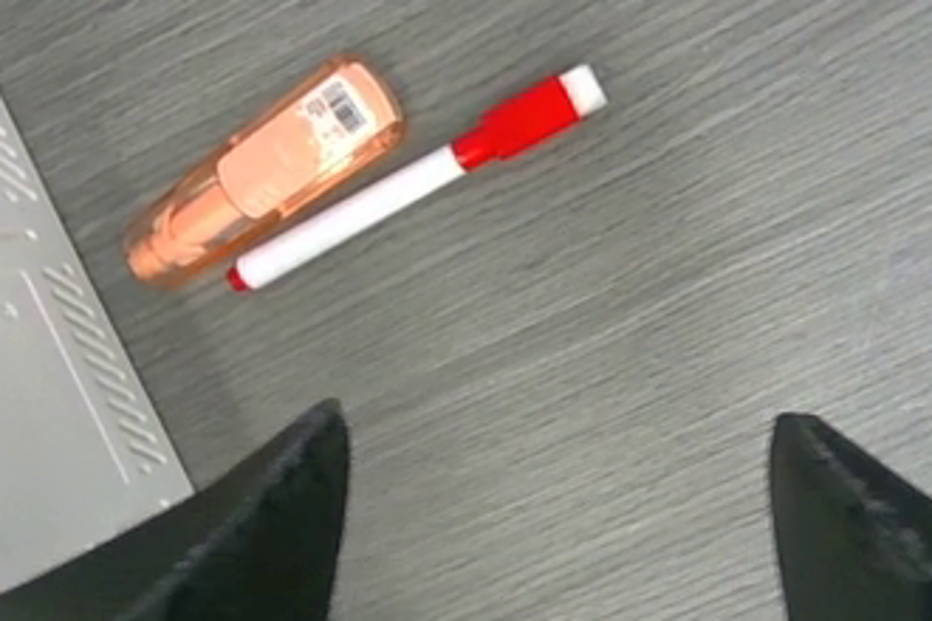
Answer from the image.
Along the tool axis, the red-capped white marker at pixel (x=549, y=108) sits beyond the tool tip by 13.2 centimeters.
